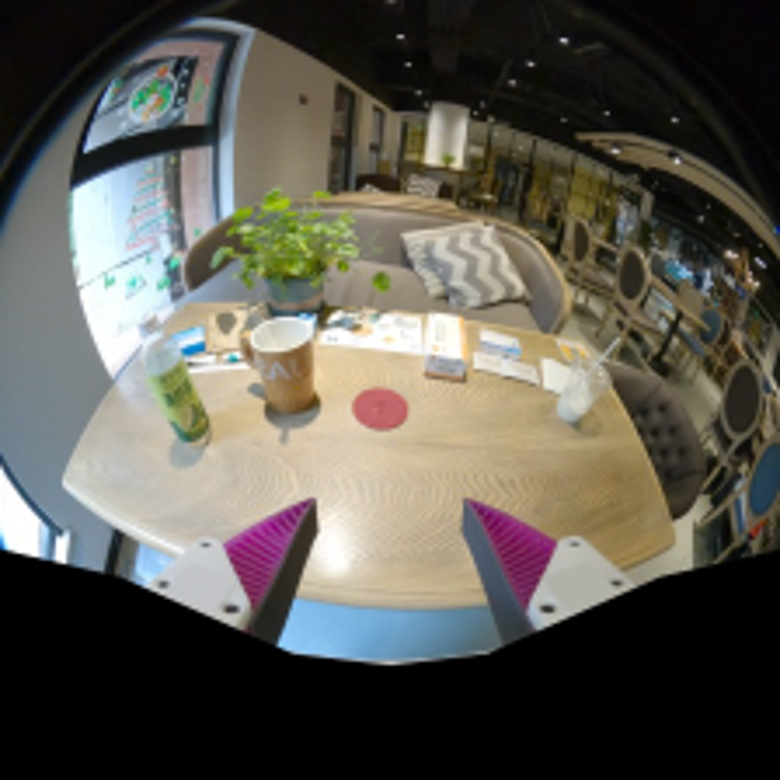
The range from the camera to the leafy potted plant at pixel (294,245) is 51.0 centimeters.
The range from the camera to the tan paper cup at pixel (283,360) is 38.6 centimeters.
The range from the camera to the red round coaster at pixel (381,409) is 49.3 centimeters.
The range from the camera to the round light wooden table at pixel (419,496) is 38.4 centimeters.
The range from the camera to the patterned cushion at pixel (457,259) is 124.6 centimeters.
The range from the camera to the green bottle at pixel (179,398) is 33.1 centimeters.
